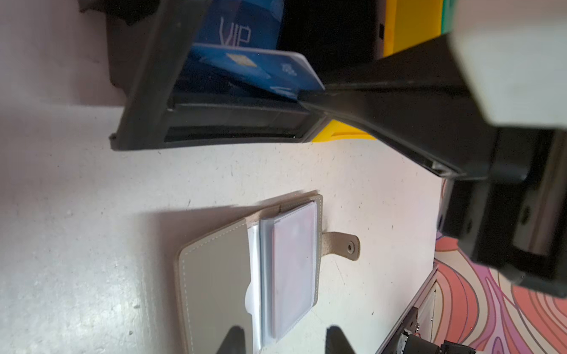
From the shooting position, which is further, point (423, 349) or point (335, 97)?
point (423, 349)

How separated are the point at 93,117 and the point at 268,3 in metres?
0.106

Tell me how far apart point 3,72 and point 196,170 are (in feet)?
0.282

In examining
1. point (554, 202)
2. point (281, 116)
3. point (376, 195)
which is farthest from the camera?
point (376, 195)

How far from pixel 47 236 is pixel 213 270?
0.084 m

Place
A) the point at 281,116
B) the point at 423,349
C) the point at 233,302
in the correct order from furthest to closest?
1. the point at 423,349
2. the point at 233,302
3. the point at 281,116

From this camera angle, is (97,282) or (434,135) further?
(97,282)

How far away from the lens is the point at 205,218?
0.173 m

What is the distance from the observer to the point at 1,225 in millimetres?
105

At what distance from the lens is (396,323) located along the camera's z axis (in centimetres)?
51.2

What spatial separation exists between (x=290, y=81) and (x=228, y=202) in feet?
0.288

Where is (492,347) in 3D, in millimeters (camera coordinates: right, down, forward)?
(513, 393, 685)

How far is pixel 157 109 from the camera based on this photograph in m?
0.100

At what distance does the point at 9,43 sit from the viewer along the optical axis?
0.102 metres

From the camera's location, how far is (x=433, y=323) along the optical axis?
2.514 feet

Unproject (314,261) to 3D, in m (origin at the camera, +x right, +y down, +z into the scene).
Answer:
(0.028, 0.072, 0.257)

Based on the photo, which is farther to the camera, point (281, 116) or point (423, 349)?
point (423, 349)

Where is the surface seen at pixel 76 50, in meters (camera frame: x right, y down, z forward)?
(-0.083, -0.048, 0.116)

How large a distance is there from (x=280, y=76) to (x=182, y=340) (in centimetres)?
13.8

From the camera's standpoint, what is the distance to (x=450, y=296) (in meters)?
0.733

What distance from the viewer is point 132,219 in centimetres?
14.0

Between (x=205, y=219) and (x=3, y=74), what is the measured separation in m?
0.106

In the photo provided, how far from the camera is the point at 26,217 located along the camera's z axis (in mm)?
110
